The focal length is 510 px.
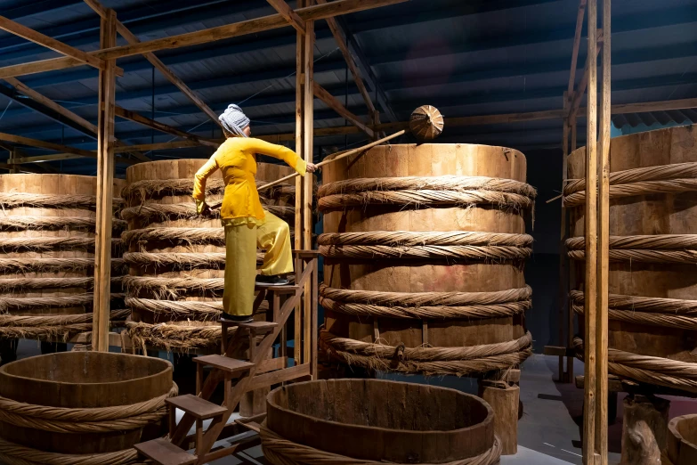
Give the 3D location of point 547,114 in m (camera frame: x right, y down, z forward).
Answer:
(2.40, -1.42, 6.11)

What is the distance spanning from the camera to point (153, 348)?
4809 mm

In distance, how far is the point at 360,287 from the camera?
13.3 feet

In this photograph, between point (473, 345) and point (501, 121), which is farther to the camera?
point (501, 121)

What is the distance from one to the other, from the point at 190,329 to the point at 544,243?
17.4ft

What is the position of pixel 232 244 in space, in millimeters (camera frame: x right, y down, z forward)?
(-845, 88, 3701)

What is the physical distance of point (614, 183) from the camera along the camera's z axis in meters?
3.66

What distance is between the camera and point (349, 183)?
4.11 meters

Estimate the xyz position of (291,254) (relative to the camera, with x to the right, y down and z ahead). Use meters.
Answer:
(-0.46, 0.18, 4.12)

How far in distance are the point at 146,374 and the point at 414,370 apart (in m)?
2.09

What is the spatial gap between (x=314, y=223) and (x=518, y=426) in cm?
256

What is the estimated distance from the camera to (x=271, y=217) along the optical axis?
397 centimetres

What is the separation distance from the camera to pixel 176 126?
9398mm

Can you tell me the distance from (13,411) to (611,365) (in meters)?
4.00

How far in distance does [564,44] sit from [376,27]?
2267 millimetres

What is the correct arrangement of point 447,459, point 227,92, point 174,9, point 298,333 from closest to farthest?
point 447,459 < point 298,333 < point 174,9 < point 227,92

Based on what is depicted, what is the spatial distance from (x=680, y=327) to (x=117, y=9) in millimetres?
6724

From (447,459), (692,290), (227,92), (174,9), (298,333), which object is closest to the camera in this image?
(447,459)

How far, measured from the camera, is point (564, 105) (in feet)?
19.6

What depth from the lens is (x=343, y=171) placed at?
4250 mm

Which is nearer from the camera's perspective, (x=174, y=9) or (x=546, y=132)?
(x=174, y=9)

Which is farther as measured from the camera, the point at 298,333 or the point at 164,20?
the point at 164,20

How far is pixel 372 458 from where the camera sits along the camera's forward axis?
7.52 ft
